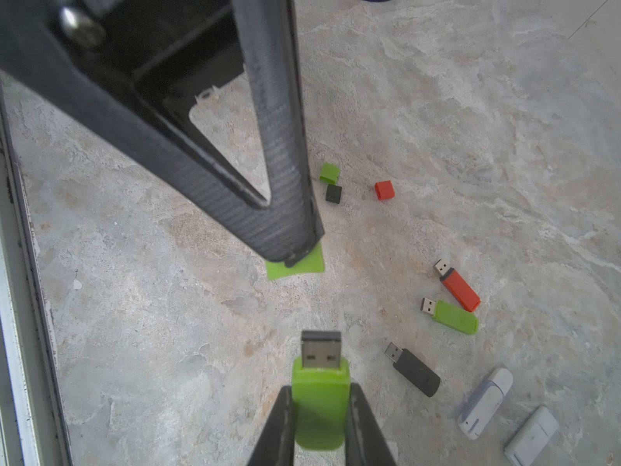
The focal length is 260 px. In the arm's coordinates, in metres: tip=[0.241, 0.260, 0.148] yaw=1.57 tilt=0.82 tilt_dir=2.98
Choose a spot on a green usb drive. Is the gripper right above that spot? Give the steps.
Green usb drive: pixel (319, 404)
Where the gripper would land: (320, 396)
Gap right in the picture ~ -0.003 m
Gap up in the picture ~ 0.000 m
Picture right, in the arm's axes = (cos(yaw), sin(yaw)) = (cos(1.57), sin(1.57)) = (0.001, 1.000)
Picture up, in the arm's axes = (-sin(yaw), cos(yaw)) = (-1.000, 0.001)
Move = gap right * picture right + gap up * picture up = -0.003 * (0.001, 1.000) + 0.000 * (-1.000, 0.001) = (0.000, -0.003) m
Target = tip + move = (0.241, 0.260) + (0.000, -0.003) = (0.241, 0.257) m
Length of the move = sqrt(0.000**2 + (-0.003)**2) = 0.003 m
Lined up (within 0.02 m)? 0.003 < 0.02, so yes
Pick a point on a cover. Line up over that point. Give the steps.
Cover: pixel (299, 267)
Where the gripper would land: (320, 396)
Gap right in the picture ~ -0.012 m
Gap up in the picture ~ 0.037 m
Picture right, in the arm's axes = (cos(yaw), sin(yaw)) = (cos(1.57), sin(1.57)) = (0.001, 1.000)
Picture up, in the arm's axes = (-sin(yaw), cos(yaw)) = (-1.000, 0.001)
Move = gap right * picture right + gap up * picture up = -0.012 * (0.001, 1.000) + 0.037 * (-1.000, 0.001) = (-0.037, -0.012) m
Target = tip + move = (0.241, 0.260) + (-0.037, -0.012) = (0.204, 0.248) m
Length of the move = sqrt((-0.037)**2 + (-0.012)**2) = 0.039 m
Lined up before moving (within 0.02 m)? 0.039 >= 0.02, so no
